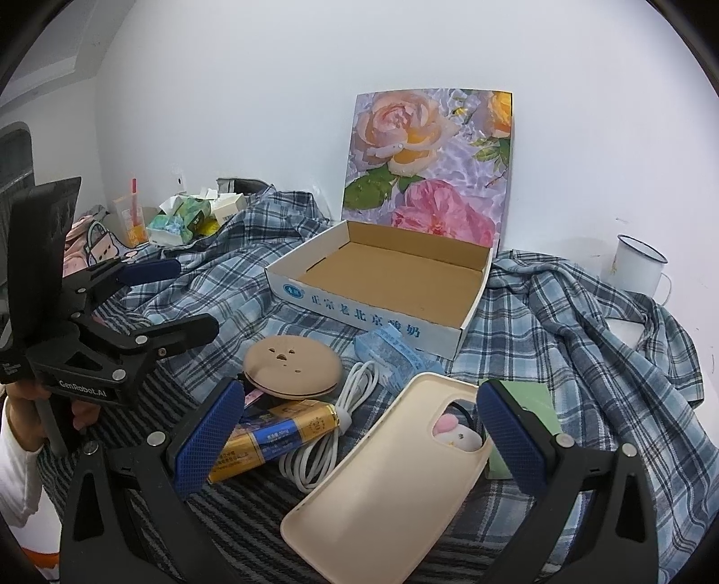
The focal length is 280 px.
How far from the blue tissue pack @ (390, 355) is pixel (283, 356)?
~3.5 in
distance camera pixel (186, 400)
~7.2 in
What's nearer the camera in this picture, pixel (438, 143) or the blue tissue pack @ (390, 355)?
the blue tissue pack @ (390, 355)
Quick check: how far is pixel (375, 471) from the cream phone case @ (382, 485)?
~0.4 in
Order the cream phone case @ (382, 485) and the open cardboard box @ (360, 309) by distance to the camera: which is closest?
the cream phone case
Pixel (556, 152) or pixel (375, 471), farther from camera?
pixel (556, 152)
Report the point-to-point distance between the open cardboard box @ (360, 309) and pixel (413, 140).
~13.2 in
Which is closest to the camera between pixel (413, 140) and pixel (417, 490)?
pixel (417, 490)
